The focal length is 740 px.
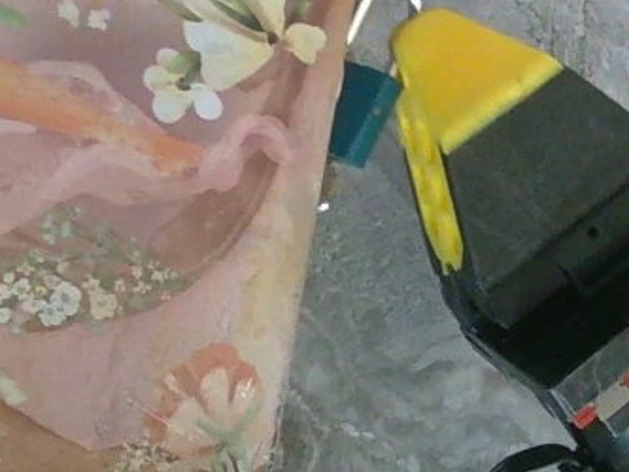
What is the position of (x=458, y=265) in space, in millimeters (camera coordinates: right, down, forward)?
(31, 6, 159)

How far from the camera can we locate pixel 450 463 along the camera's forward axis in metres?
0.27

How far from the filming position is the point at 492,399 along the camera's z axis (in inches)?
11.29

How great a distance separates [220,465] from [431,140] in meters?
0.08

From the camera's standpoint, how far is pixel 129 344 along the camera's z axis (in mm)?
103

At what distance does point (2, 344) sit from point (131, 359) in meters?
0.02

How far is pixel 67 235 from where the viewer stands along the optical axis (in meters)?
0.10

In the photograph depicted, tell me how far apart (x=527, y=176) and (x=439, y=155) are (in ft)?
0.06

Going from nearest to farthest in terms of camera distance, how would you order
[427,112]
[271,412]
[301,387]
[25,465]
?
[25,465] < [271,412] < [427,112] < [301,387]

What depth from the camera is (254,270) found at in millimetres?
115

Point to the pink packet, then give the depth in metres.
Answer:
(34, 138), 0.099 metres

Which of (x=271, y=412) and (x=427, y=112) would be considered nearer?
(x=271, y=412)

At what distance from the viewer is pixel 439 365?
270 mm

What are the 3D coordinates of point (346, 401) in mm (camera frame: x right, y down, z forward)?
(11, 54, 241)

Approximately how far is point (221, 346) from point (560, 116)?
0.09 meters

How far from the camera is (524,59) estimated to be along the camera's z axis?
0.516ft

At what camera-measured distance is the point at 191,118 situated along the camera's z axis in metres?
0.11

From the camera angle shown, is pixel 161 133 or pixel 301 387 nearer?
pixel 161 133
